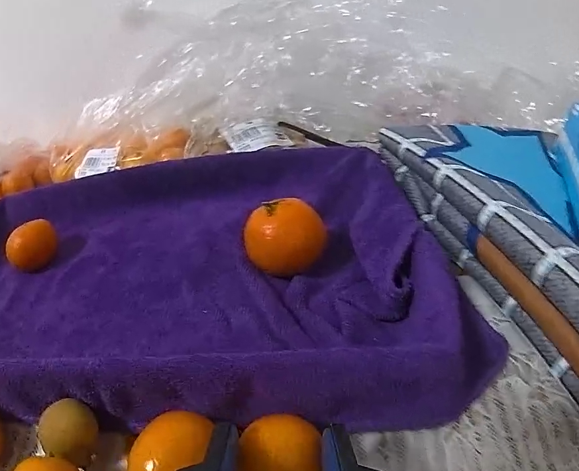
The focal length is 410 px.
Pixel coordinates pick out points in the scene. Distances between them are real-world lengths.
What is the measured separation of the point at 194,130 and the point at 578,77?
0.465 metres

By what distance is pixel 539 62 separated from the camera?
40.4 centimetres

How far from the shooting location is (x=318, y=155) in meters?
0.297

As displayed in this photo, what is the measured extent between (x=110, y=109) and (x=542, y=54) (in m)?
0.510

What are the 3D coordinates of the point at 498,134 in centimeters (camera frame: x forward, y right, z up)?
(29.6, 16.7, 9.0)

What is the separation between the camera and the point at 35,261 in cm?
24.7

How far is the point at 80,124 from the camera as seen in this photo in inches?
16.68

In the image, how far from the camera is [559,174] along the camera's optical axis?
0.276 meters

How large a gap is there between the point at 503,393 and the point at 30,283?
289 millimetres

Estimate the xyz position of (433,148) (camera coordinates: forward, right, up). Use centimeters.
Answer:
(24.8, 9.1, 5.9)

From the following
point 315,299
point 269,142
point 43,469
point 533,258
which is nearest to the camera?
point 43,469

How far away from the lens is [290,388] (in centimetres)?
12.9

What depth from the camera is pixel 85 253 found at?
0.266 metres

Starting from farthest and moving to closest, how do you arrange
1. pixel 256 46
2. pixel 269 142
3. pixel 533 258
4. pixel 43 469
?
pixel 256 46, pixel 269 142, pixel 533 258, pixel 43 469

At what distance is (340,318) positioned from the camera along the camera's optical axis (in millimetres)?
183

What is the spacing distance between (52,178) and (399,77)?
38.4 centimetres

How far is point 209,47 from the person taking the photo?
15.95 inches

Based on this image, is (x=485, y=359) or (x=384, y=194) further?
(x=384, y=194)

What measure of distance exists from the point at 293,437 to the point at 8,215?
13.06 inches

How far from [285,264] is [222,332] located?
47mm

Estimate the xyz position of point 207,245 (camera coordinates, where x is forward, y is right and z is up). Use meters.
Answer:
(0.252, -0.051, -0.006)

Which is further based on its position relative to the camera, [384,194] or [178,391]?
[384,194]

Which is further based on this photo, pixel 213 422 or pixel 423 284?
pixel 423 284
